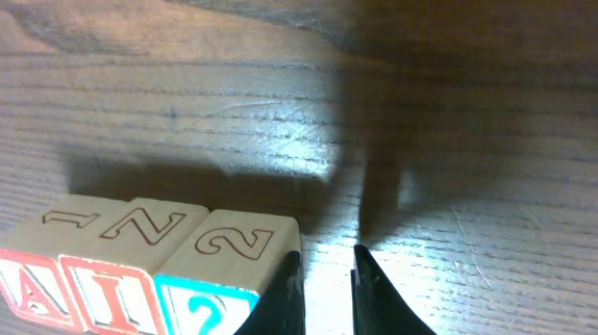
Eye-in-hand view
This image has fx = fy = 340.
Estimate the left/right move needed to align the gripper with the cube near [109, 266]. (in cm) Answer: Left: 5.4 centimeters.
Estimate the left/right move needed to align the gripper with the block near [24, 251]. (in cm) Answer: Left: 8.1 centimeters.
